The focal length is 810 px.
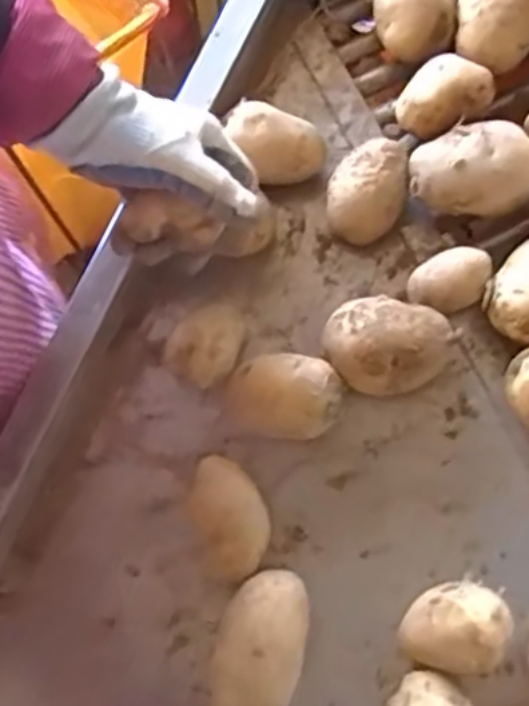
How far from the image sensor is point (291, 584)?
1.698ft

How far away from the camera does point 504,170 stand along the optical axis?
0.515 meters

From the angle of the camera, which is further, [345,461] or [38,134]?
[345,461]

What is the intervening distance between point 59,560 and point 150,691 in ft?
0.344

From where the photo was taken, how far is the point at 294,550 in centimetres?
55.9

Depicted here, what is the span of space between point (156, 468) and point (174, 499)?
0.024m

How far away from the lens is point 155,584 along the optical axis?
1.828 feet

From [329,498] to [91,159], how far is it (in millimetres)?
271

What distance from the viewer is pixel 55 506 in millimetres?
576

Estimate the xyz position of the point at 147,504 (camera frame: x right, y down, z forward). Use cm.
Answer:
(-7.8, 10.0, 57.0)

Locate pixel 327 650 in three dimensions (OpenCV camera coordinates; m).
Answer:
(0.042, 0.189, 0.547)

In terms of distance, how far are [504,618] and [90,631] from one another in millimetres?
274

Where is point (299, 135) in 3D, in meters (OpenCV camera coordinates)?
(0.025, -0.153, 0.552)

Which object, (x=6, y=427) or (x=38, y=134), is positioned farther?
(x=6, y=427)

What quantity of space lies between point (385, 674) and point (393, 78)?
1.369 feet

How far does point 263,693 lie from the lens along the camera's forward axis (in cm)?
49.6

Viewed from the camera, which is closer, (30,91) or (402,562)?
(30,91)

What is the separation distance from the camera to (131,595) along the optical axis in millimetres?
561

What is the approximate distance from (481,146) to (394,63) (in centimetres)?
11.9

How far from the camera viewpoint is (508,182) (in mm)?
523

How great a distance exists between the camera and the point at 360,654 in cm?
54.2
